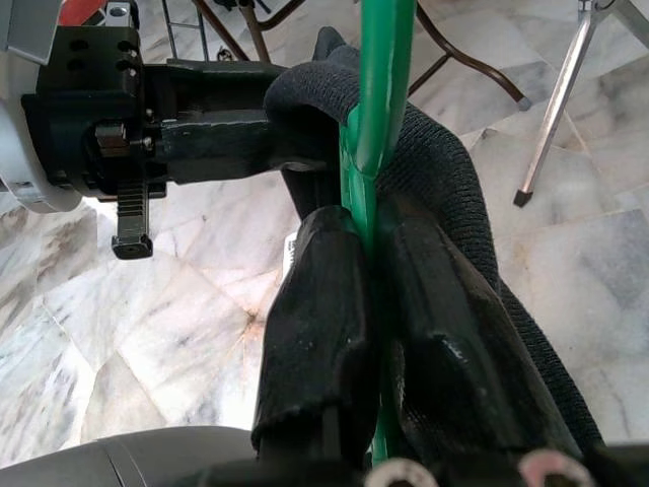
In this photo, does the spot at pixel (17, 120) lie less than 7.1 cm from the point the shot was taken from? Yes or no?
No.
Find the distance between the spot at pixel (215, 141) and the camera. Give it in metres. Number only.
0.137
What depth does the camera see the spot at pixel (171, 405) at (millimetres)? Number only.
1051
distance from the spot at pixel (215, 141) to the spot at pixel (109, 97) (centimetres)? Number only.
3.3
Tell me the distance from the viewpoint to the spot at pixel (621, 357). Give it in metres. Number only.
0.695
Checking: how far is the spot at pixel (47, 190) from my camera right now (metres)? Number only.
0.136
